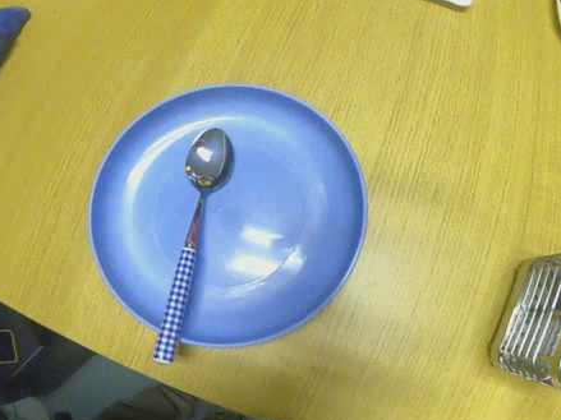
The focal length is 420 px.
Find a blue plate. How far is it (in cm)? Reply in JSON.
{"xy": [297, 178], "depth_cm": 30.1}
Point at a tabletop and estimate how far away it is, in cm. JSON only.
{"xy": [476, 138], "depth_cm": 29.5}
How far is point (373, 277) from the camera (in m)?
0.296
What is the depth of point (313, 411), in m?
0.292
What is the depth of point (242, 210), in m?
0.304
